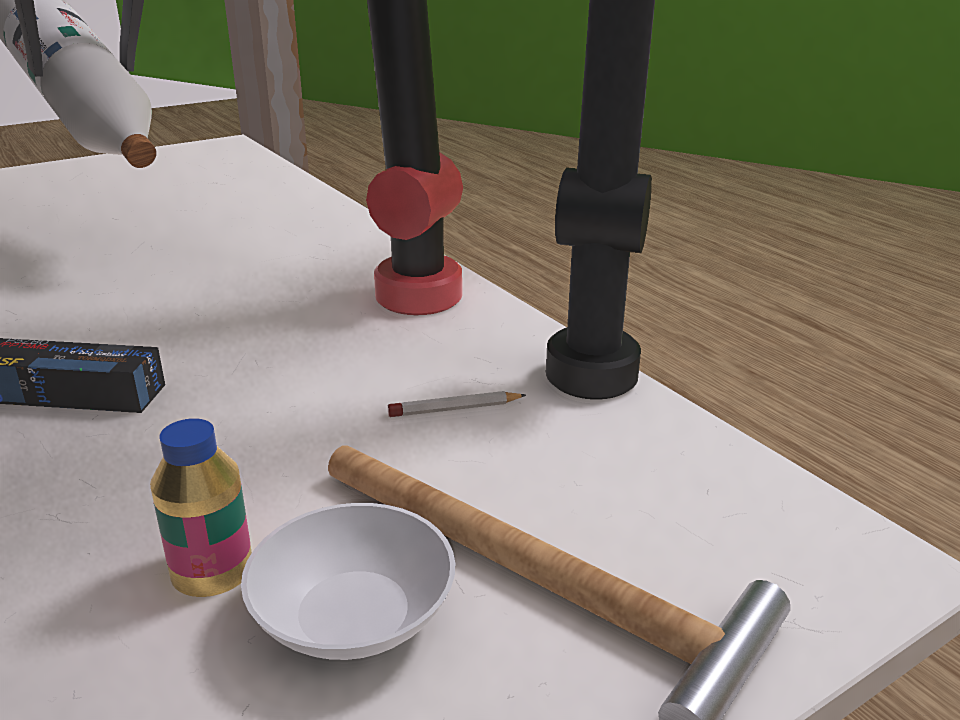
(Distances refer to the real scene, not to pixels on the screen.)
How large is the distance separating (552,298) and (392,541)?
2.04 metres

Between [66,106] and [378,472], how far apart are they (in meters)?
0.57

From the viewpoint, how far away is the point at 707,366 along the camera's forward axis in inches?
86.08

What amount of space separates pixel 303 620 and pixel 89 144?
0.63m

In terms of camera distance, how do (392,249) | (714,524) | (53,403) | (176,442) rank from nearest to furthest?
(176,442) < (714,524) < (53,403) < (392,249)

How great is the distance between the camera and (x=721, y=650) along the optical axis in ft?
1.50

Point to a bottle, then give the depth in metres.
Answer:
[200, 510], 0.499 metres

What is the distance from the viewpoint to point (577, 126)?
13.573 ft

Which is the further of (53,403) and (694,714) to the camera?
(53,403)

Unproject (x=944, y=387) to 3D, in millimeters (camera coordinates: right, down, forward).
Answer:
(1113, 66, 2099)

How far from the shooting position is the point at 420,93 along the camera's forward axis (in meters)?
0.79

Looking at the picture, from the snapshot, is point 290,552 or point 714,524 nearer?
point 290,552

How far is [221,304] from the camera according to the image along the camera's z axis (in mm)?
896

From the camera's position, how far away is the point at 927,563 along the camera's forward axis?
0.56 metres

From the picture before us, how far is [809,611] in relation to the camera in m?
0.52

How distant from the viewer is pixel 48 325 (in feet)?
2.79

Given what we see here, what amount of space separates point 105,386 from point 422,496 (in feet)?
0.98

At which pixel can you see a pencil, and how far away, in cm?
(451, 403), 71.1 cm

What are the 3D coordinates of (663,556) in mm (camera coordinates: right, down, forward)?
(118, 126, 562)
